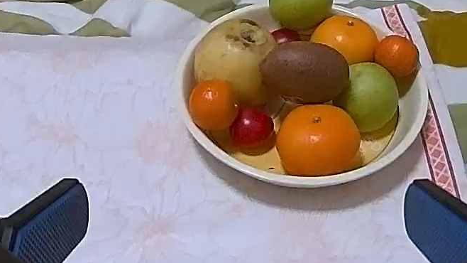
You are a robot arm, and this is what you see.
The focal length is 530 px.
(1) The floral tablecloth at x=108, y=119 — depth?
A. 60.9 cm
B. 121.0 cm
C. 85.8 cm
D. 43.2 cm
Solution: D
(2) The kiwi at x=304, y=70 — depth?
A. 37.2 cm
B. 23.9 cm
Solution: A
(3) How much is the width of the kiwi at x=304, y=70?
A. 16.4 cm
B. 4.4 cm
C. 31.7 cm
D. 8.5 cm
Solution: B
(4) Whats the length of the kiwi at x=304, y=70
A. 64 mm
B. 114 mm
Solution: A
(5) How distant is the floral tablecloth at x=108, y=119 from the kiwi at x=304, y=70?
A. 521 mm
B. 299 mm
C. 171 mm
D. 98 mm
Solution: C
